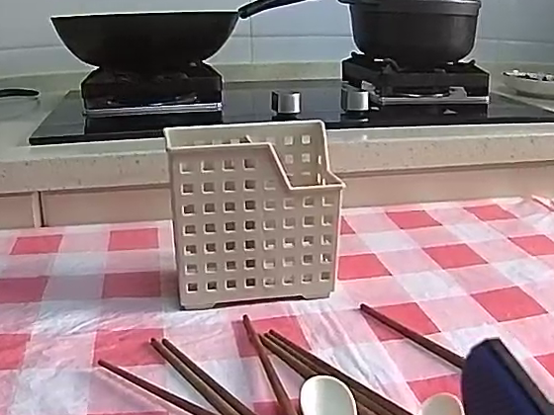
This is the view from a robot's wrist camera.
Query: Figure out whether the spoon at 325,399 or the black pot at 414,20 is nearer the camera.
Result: The spoon is closer.
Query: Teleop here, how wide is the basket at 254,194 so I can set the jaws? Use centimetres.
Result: It measures about 14.1 cm.
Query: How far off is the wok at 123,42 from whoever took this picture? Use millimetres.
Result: About 882 mm from the camera.
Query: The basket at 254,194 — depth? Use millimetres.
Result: 502 mm or so.
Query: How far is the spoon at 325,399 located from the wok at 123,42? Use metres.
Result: Roughly 0.646 m.
